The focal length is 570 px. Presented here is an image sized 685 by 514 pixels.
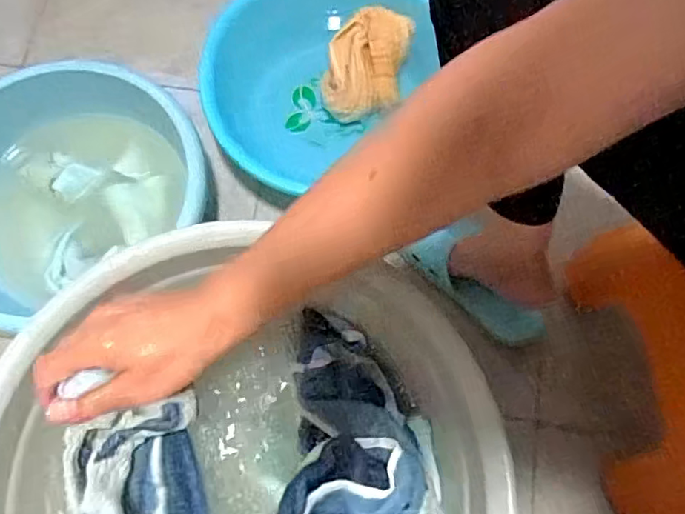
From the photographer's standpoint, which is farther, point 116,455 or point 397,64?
point 397,64

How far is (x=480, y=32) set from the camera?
1.430 ft

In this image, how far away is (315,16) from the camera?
75.2cm

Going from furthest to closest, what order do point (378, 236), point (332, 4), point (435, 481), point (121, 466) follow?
point (332, 4)
point (435, 481)
point (121, 466)
point (378, 236)

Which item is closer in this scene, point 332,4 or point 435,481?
point 435,481

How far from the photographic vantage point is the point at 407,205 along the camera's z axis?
296 millimetres

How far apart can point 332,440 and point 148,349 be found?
0.473 feet

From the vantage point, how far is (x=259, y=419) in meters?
0.415

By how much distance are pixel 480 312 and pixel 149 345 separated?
43.9 cm

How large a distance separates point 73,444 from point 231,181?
1.530 feet

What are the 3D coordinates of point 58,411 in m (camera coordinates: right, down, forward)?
(-0.166, 0.090, 0.330)

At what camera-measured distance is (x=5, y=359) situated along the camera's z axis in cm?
35.8

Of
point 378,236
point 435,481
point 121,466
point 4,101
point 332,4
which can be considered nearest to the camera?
point 378,236

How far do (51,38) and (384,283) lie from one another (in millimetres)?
716

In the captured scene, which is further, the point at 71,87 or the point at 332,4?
the point at 332,4

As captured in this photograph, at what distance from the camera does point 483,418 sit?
0.370m

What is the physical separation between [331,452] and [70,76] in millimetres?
547

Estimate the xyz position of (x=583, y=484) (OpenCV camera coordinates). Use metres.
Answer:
(0.285, 0.269, 0.686)

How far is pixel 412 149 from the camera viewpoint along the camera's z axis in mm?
288

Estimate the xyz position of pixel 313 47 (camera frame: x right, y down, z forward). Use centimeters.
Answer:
(-4.0, -28.5, 76.9)

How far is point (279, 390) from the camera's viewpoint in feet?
1.379

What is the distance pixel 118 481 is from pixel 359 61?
0.577 m

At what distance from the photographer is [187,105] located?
786 mm
